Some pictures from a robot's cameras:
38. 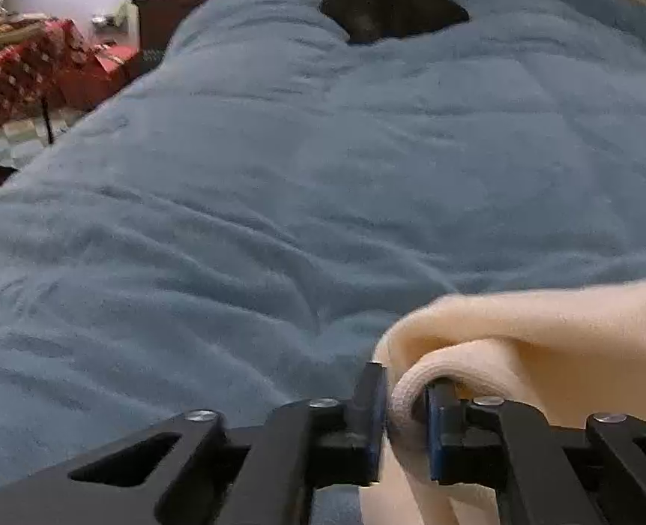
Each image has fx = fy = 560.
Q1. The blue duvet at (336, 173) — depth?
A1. about 499 millimetres

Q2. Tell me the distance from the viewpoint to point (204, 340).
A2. about 313 millimetres

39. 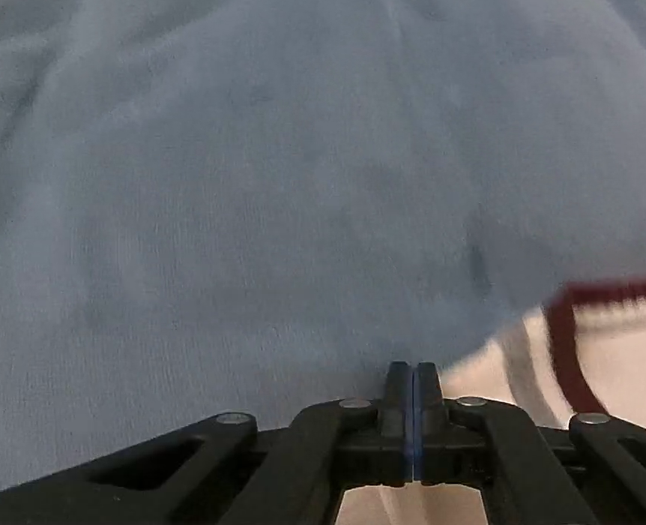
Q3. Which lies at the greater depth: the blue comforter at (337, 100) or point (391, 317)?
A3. the blue comforter at (337, 100)

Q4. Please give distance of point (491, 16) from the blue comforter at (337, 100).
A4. about 104 millimetres

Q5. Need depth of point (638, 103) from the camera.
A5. about 225 millimetres

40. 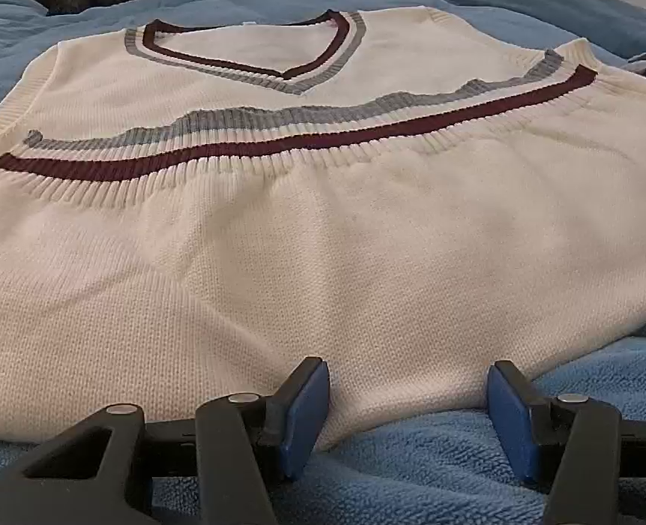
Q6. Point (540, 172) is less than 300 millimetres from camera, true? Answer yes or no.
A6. yes

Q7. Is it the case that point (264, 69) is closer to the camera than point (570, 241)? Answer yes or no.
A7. no

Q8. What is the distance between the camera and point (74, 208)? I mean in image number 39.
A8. about 167 millimetres

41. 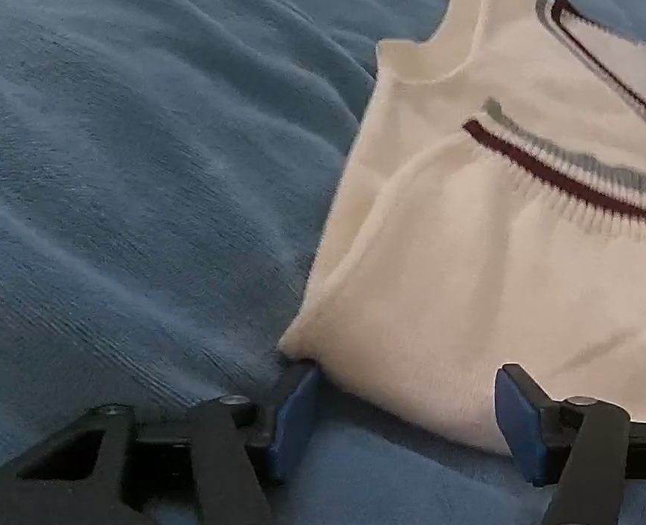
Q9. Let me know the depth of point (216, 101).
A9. about 195 millimetres

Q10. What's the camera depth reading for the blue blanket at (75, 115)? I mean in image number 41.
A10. about 152 millimetres

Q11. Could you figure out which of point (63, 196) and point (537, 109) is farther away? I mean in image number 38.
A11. point (537, 109)

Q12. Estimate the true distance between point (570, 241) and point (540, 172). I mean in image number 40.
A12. about 46 millimetres

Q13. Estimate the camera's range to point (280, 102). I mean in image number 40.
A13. about 286 millimetres

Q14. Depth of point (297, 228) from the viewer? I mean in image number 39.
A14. about 174 millimetres

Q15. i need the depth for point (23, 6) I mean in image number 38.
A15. about 2090 millimetres

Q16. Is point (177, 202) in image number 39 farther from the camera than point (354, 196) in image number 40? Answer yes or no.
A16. no

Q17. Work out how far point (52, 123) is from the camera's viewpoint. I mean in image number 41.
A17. about 144 millimetres

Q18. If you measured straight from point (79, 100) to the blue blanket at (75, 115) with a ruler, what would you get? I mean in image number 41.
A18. about 8 millimetres

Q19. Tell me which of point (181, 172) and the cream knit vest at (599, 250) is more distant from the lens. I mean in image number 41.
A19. the cream knit vest at (599, 250)

